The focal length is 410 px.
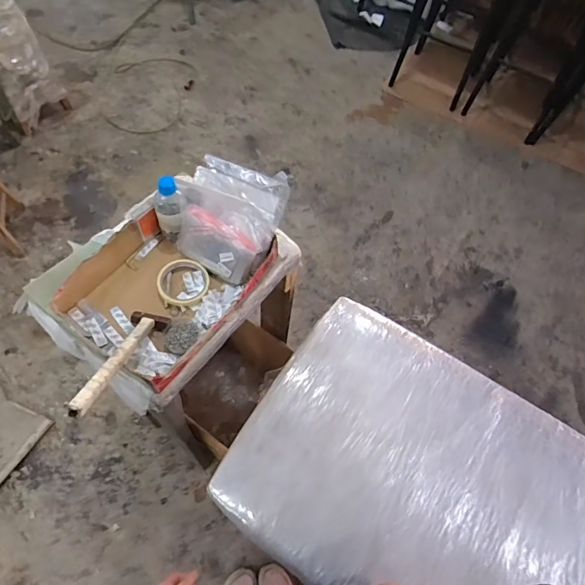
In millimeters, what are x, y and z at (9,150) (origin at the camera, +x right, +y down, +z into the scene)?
(-1432, -715, 2084)

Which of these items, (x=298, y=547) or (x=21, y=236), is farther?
(x=21, y=236)

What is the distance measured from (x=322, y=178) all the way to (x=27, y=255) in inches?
55.59

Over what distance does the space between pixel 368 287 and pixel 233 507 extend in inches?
46.51

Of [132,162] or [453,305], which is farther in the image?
[132,162]

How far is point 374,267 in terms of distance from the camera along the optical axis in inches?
74.23

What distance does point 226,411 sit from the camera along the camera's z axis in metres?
1.288

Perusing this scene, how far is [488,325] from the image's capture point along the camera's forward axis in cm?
165.6

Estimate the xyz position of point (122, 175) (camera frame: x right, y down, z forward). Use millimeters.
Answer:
(-848, -584, 2059)

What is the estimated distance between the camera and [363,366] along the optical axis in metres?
0.875

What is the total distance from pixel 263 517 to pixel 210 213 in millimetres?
552

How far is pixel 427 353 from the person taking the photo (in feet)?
2.944

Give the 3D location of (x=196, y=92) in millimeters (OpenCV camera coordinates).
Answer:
(-581, -1213, 2501)

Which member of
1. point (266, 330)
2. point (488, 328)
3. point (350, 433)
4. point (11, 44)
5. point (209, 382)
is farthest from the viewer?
point (11, 44)

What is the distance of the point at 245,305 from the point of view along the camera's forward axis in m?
0.759

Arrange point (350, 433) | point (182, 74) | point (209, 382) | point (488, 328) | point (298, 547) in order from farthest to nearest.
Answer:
1. point (182, 74)
2. point (488, 328)
3. point (209, 382)
4. point (350, 433)
5. point (298, 547)

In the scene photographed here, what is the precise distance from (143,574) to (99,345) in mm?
895

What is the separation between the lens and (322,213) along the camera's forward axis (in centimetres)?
199.3

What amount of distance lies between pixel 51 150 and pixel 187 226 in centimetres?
179.9

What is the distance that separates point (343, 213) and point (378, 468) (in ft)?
4.756

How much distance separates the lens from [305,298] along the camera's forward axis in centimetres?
177.5

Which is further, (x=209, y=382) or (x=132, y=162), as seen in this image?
(x=132, y=162)

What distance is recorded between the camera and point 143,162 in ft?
6.942
